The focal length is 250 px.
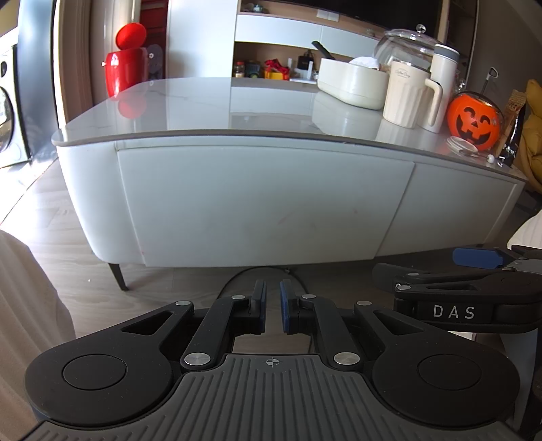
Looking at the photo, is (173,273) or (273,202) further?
(173,273)

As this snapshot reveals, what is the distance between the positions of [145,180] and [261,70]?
5.304 ft

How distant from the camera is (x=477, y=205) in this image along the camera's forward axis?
0.431 metres

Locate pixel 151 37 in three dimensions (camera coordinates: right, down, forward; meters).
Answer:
(-0.820, -1.265, 1.240)

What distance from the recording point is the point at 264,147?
29.8cm

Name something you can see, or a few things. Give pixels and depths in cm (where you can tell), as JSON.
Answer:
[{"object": "orange pumpkin pail", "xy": [474, 120], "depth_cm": 39.3}, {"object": "tall flask", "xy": [444, 84]}, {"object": "glass jar", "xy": [406, 44]}, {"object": "wood floor", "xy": [84, 271], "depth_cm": 51.7}, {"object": "drawer", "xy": [264, 207], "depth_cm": 35.3}, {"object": "glossy grey worktop", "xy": [203, 108], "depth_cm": 35.7}]

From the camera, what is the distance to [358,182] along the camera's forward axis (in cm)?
34.9

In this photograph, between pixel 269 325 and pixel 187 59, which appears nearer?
pixel 269 325

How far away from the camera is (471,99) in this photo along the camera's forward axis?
1.279 feet

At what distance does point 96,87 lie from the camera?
111.3 centimetres

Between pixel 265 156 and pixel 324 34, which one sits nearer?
pixel 265 156

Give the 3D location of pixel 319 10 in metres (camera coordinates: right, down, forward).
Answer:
(0.340, -1.509, 1.302)

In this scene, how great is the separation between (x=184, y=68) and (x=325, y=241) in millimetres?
1511

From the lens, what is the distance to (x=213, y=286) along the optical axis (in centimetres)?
53.7

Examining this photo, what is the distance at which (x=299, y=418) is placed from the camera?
1.56 inches

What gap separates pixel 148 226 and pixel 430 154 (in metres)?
0.453

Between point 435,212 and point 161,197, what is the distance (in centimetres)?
47.7

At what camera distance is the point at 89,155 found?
26.2 centimetres
